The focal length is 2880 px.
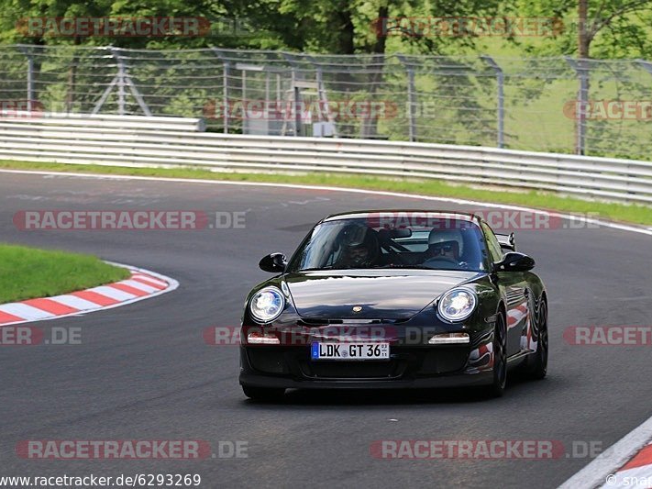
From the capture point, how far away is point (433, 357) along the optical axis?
1706 centimetres

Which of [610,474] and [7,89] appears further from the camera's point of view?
[7,89]

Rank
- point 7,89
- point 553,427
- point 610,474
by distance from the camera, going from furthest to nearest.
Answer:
point 7,89 > point 553,427 > point 610,474

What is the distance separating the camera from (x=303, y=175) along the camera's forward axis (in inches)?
2335

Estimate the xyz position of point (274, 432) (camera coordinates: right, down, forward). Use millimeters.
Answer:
(-275, 1008, 15453)

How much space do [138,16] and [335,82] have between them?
55.9 feet

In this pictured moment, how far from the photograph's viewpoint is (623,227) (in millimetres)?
44696

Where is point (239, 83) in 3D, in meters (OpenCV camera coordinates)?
(-1.88, -3.51, 63.00)

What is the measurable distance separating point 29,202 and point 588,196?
10.2m

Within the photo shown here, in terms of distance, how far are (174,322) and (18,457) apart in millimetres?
13269

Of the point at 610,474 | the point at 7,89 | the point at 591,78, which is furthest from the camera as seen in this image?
the point at 7,89

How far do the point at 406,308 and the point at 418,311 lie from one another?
9 cm

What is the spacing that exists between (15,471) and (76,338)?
11742 mm

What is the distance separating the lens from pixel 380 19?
252 feet

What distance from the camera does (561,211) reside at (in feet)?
158

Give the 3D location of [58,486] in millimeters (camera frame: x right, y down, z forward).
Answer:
(-1184, 1071, 12740)

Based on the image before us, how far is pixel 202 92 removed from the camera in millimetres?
63745

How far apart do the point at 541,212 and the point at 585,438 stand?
3315 centimetres

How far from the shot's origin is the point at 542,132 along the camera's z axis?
53.2 meters

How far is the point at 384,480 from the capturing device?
12.8m

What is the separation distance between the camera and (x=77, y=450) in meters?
14.4

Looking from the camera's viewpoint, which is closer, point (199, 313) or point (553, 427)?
point (553, 427)

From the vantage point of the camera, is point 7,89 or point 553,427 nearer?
point 553,427
